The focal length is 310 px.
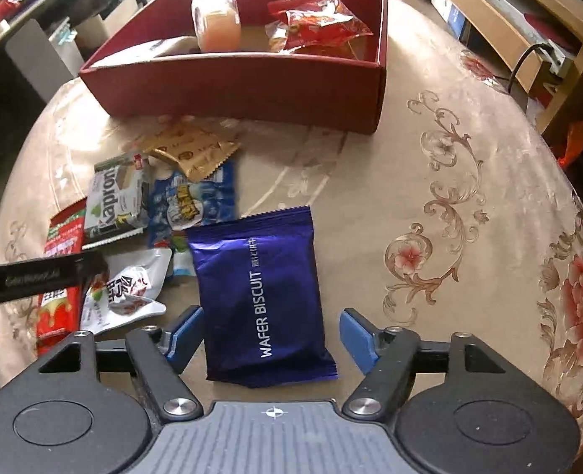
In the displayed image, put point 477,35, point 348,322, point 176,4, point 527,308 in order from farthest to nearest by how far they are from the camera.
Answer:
1. point 477,35
2. point 176,4
3. point 527,308
4. point 348,322

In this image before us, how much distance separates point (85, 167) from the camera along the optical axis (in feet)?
0.85

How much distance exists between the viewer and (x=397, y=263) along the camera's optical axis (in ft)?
0.64

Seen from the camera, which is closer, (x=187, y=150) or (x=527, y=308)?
(x=527, y=308)

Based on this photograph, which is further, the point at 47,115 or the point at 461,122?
the point at 47,115

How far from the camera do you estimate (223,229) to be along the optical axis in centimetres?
13.7

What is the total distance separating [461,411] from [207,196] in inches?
7.74

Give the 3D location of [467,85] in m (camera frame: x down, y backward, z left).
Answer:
(-0.151, -0.251, -0.177)

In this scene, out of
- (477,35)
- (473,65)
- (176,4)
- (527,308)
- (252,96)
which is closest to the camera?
(527,308)

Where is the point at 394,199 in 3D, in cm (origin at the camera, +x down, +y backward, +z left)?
(-2.6, -21.2, -7.3)

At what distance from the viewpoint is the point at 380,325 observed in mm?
182

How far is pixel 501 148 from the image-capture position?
0.22 m

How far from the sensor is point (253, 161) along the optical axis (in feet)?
0.78

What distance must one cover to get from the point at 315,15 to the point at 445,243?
220 millimetres

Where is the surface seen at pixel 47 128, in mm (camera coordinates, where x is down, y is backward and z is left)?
(-145, -302, 319)

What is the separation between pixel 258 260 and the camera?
134 mm

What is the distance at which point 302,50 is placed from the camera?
22.1 centimetres

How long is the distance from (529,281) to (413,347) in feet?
0.55

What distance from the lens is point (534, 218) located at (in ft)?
0.64

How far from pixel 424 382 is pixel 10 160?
923mm

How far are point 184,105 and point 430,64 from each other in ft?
0.81

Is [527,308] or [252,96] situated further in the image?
[252,96]

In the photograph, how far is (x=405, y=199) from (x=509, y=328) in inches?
4.65
